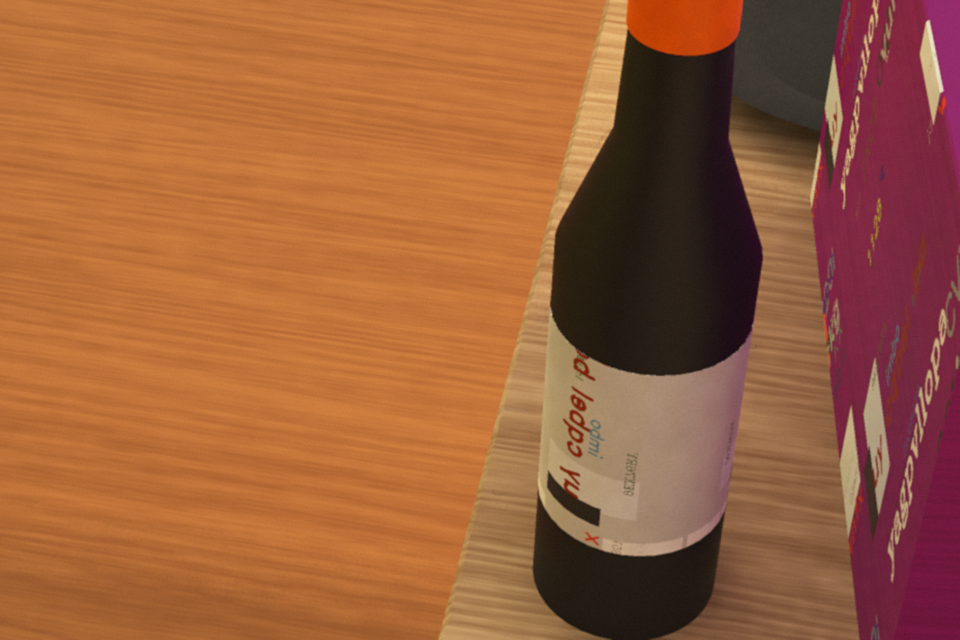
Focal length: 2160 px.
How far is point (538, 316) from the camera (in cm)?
80.7
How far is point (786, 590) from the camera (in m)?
0.708
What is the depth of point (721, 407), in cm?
63.3
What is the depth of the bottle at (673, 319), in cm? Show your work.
Actual size ~ 5.8 cm
Edge pixels: (550, 310), (752, 325)
Apparent size = sqrt((752 - 550)**2 + (325 - 310)**2) = 203 px
Depth = focal length * actual size / apparent size = 2160 * 5.8 / 203 = 61.7 cm
